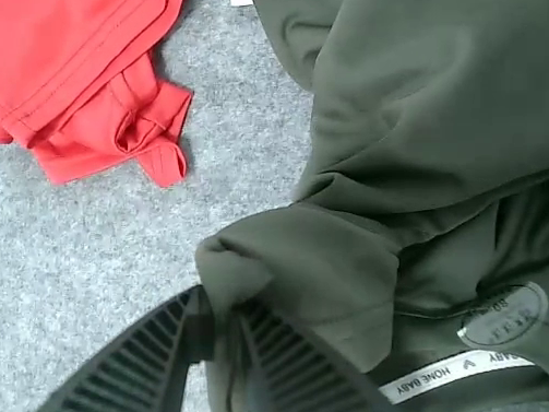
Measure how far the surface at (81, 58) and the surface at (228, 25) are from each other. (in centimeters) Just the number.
7.9
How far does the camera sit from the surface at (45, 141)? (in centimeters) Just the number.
27.7
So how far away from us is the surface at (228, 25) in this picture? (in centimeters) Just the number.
26.2
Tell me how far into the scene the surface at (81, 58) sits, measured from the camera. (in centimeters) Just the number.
25.4
